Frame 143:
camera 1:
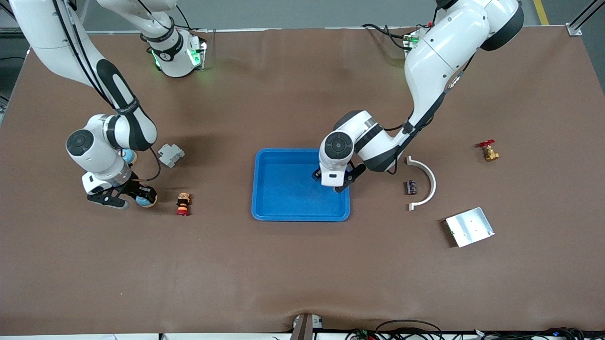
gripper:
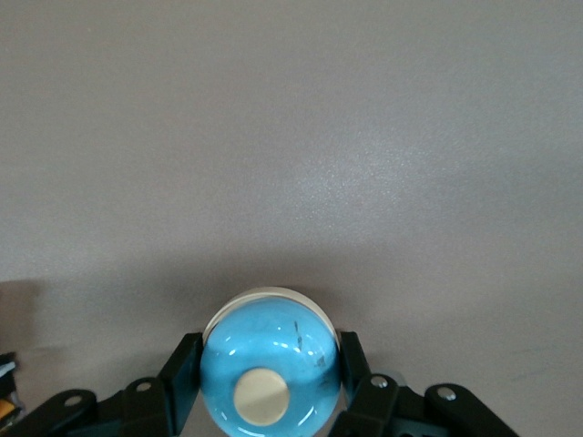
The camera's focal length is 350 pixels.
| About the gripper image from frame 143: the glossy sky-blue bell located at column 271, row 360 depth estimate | 135 mm |
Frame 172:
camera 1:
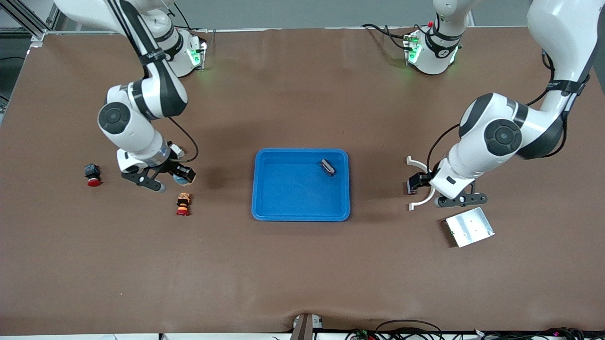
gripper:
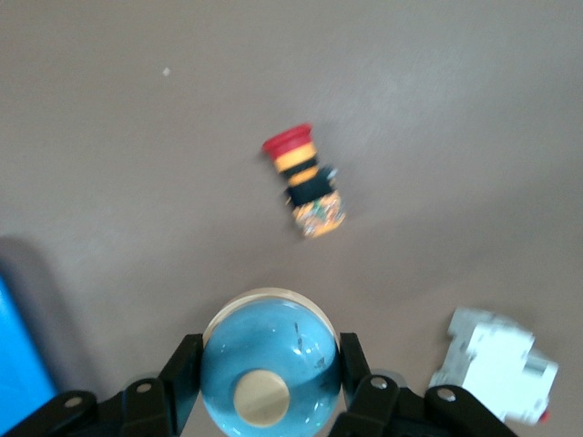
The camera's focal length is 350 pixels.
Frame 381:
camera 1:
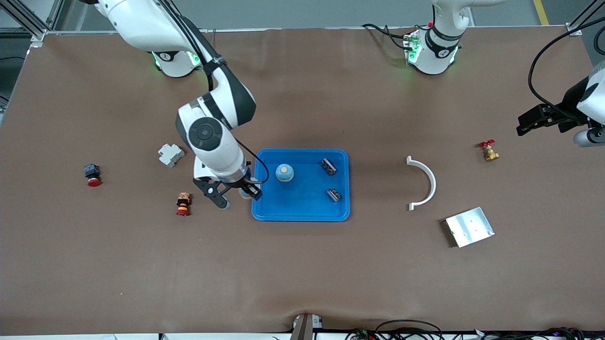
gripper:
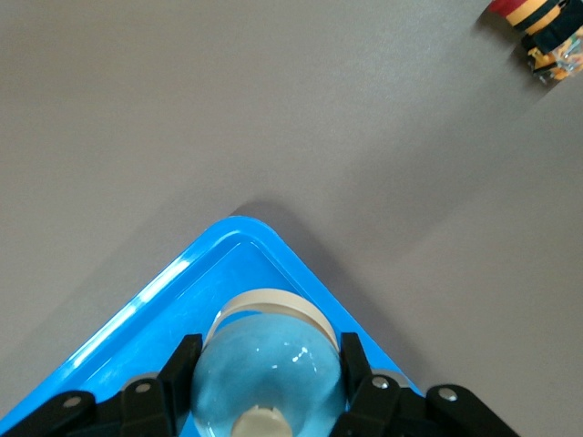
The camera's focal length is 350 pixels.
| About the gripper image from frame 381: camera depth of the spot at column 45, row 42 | 291 mm |
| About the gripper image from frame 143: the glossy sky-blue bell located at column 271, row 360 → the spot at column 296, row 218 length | 65 mm |
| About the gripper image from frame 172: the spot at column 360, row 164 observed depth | 276 mm |
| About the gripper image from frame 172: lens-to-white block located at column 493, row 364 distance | 252 mm |
